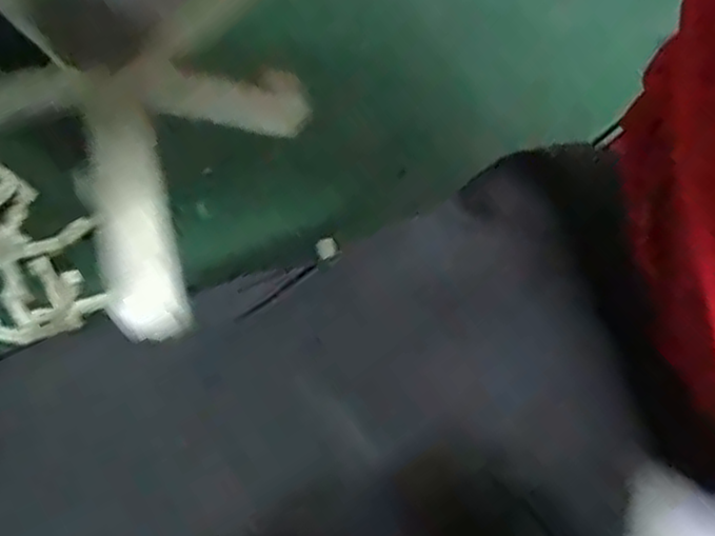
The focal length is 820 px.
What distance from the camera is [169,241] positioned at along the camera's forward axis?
0.594 feet

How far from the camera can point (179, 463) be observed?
12.03 inches

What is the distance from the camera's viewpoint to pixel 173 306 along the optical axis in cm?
18.3

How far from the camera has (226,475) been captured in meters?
0.32

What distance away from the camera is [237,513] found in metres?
0.32

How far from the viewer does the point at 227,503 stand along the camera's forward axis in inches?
12.44
